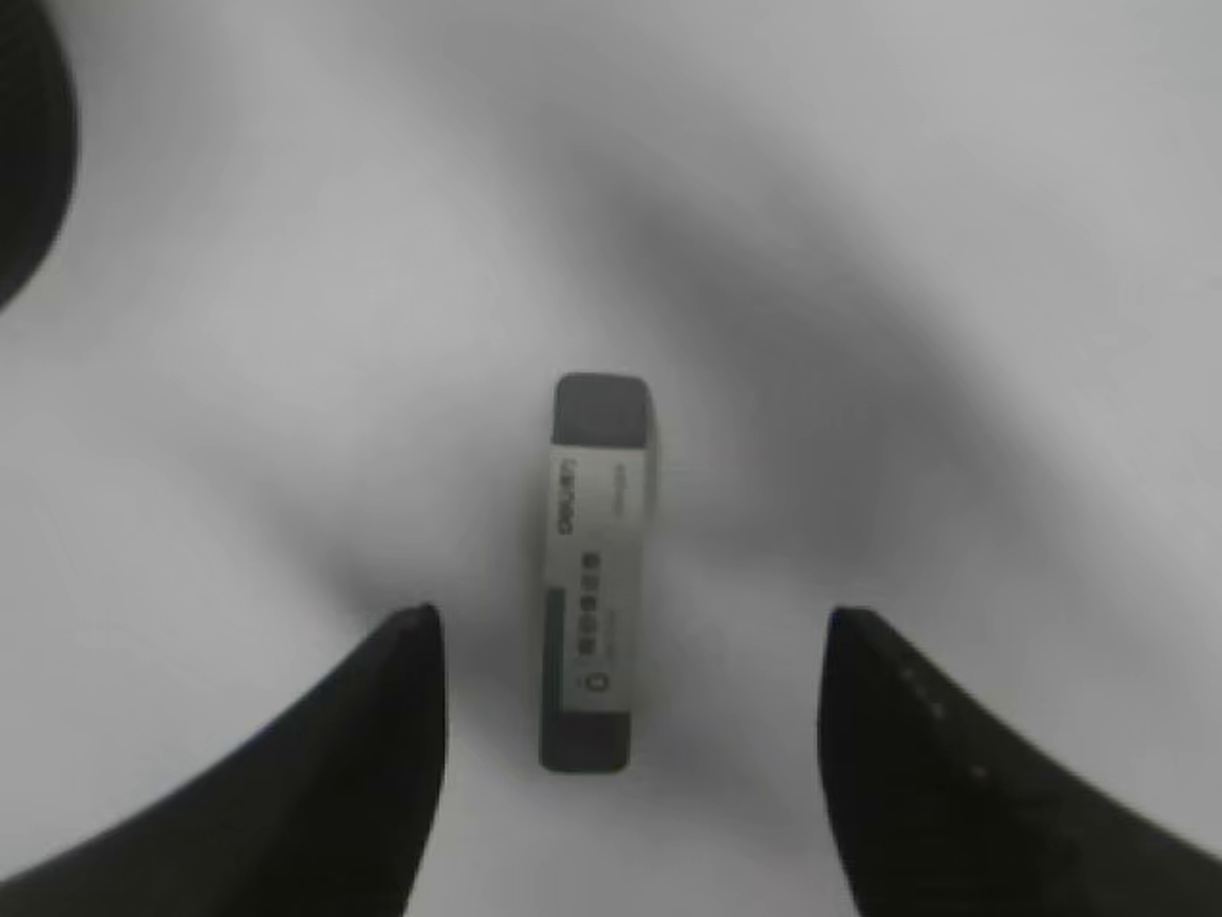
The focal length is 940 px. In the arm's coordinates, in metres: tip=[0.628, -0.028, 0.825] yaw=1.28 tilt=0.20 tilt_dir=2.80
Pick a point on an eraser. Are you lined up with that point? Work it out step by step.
Eraser: pixel (598, 575)
Spot straight below the gripper: (626, 600)
Offset right in the picture ≈ -0.005 m
Offset up in the picture ≈ 0.004 m
Picture right, in the arm's axes = (cos(yaw), sin(yaw)) = (cos(1.28), sin(1.28)) = (0.287, 0.958)
Picture up, in the arm's axes = (-sin(yaw), cos(yaw)) = (-0.958, 0.287)
Move = offset right · picture right + offset up · picture up = -0.005 · (0.287, 0.958) + 0.004 · (-0.958, 0.287) = (-0.005, -0.004) m
Target = tip + move = (0.628, -0.028) + (-0.005, -0.004) = (0.623, -0.032) m
Distance to move = √((-0.005)² + (-0.004)²) = 0.006 m
Lined up (within 0.02 m)? 0.006 < 0.02, so yes
